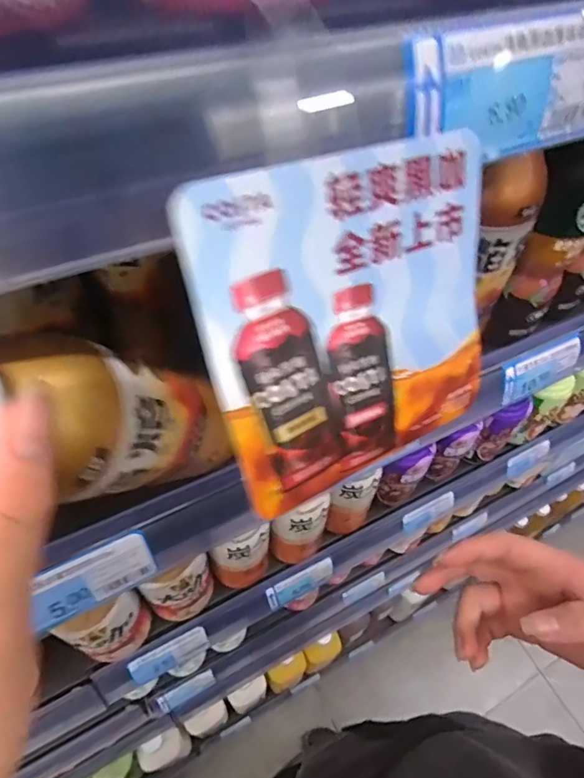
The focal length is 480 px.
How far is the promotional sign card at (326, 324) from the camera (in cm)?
12.2
